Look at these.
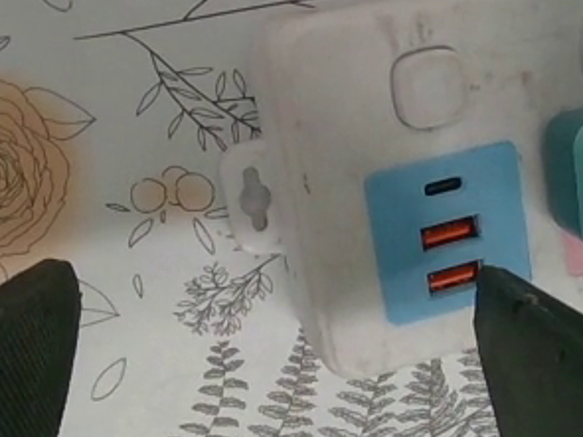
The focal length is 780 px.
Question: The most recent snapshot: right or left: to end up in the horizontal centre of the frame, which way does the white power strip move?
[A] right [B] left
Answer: [B]

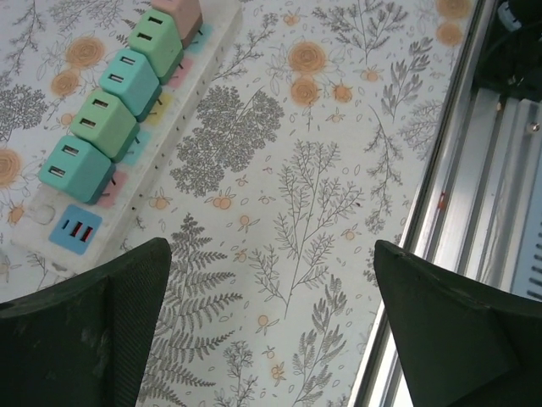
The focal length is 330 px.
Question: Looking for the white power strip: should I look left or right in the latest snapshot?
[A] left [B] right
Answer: [A]

